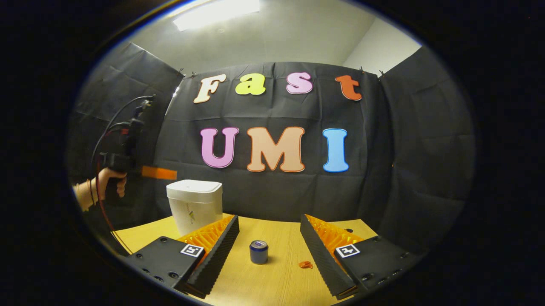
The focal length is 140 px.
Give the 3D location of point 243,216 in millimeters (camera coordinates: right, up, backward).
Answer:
(-172, -391, -886)

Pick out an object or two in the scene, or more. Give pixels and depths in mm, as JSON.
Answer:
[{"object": "can", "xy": [258, 251], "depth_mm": 363}, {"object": "paper scrap", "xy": [305, 264], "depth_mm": 368}]

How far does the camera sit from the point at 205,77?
37.62 inches

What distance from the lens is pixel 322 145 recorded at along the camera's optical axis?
83.8 cm

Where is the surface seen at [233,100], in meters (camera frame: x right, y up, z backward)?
(-0.266, 0.564, -0.925)

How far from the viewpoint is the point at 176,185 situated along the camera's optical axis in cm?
48.2

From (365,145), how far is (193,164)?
122.9 cm

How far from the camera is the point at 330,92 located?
0.85 m

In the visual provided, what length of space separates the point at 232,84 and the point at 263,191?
976 mm

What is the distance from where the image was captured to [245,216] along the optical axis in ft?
2.91

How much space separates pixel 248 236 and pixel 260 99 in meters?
1.00

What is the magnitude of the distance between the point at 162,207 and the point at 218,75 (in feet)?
4.41

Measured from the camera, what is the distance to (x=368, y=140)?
0.78 m

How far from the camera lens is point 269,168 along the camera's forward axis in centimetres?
87.6

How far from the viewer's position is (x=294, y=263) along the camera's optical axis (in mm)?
392
